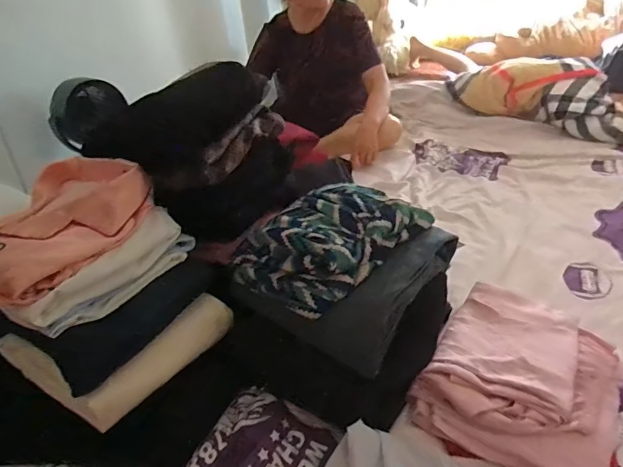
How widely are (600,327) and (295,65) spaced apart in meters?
1.24

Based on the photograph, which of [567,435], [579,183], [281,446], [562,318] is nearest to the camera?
[567,435]

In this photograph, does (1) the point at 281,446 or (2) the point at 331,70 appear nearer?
(1) the point at 281,446

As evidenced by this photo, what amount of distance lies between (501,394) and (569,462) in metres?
0.10

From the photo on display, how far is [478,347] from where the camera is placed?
2.091 feet

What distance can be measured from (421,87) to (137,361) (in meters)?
1.39

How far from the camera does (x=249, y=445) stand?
596mm

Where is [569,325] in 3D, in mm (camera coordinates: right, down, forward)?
(385, 138, 679)

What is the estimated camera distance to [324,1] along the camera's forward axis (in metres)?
1.47

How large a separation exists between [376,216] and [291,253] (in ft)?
0.44

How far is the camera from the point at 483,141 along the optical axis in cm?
144.3

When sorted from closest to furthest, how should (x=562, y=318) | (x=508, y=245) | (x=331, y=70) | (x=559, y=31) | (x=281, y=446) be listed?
(x=281, y=446) < (x=562, y=318) < (x=508, y=245) < (x=331, y=70) < (x=559, y=31)

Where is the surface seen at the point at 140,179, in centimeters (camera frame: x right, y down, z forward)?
(-23.0, -7.3, 60.3)

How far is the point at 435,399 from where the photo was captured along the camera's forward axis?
597mm

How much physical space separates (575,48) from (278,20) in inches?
53.75

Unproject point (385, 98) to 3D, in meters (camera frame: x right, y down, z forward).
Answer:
(0.230, -0.424, 1.414)

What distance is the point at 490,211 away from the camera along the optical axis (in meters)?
1.08

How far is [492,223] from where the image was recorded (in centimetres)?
103.0

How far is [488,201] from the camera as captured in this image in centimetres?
111.6

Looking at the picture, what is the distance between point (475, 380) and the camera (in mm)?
593

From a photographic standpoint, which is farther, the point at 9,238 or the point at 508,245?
the point at 508,245

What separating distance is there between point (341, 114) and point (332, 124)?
49 millimetres

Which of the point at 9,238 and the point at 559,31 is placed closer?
the point at 9,238
